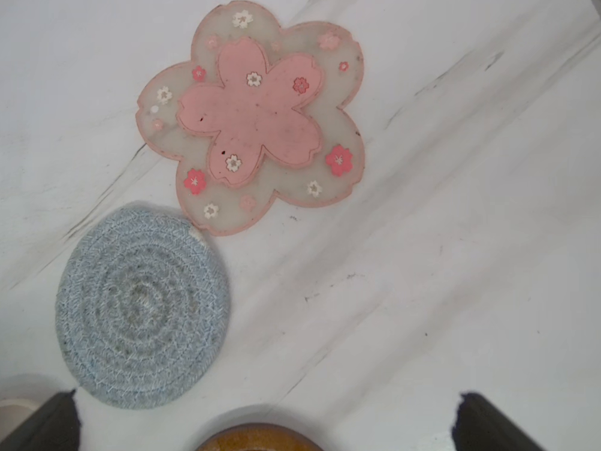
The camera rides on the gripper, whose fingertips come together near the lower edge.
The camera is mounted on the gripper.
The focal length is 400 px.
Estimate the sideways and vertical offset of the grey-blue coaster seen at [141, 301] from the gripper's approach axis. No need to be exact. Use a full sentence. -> To line the gripper up with the grey-blue coaster seen at [141, 301] in its own frame, it should move 0.07 m left and 0.08 m down.
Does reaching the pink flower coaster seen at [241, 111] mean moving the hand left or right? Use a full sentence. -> Relative to my fingers, the pink flower coaster seen at [241, 111] is on my left.
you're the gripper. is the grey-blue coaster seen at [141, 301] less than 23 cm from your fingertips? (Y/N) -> Y.
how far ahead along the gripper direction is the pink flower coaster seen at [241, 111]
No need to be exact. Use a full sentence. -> Measured along the approach axis, the fingertips are short of the pink flower coaster seen at [241, 111] by 0.20 m.
